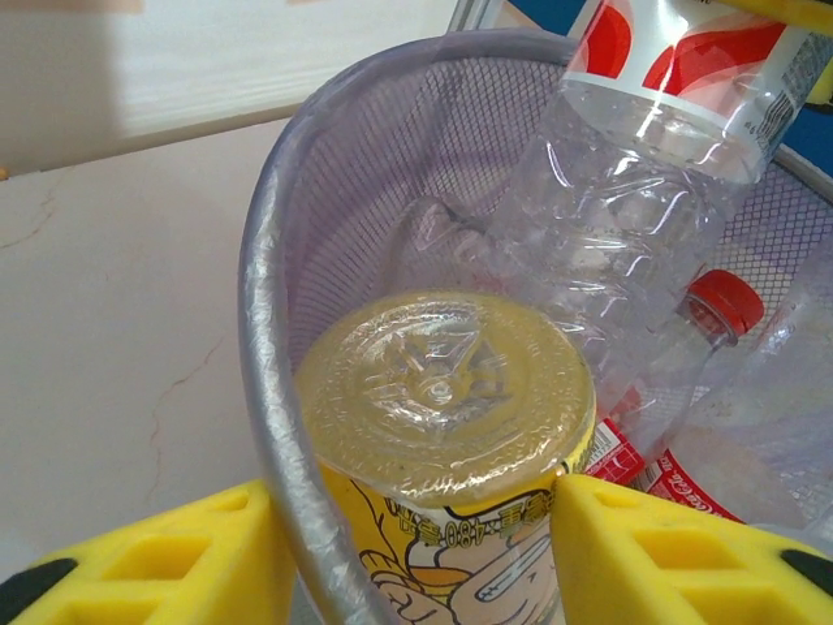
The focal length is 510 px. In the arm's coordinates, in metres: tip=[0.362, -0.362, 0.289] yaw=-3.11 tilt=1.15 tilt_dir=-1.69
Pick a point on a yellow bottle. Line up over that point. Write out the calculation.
Yellow bottle: pixel (441, 402)
Where the gripper would land: (425, 502)
Offset right in the image ≈ 0.002 m
Offset up in the image ≈ 0.018 m
Image right, in the arm's axes = (cos(yaw), sin(yaw)) = (cos(-3.11), sin(-3.11)) = (-1.000, -0.032)
Image up, in the arm's axes = (-sin(yaw), cos(yaw)) = (0.032, -1.000)
Move = offset right · image right + offset up · image up = 0.002 · (-1.000, -0.032) + 0.018 · (0.032, -1.000) = (-0.001, -0.018) m
New position = tip + move = (0.362, -0.362) + (-0.001, -0.018) = (0.361, -0.380) m
Length of the move = √((-0.001)² + (-0.018)²) = 0.018 m
Lined up before moving (within 0.02 m)? 0.018 < 0.02, so yes
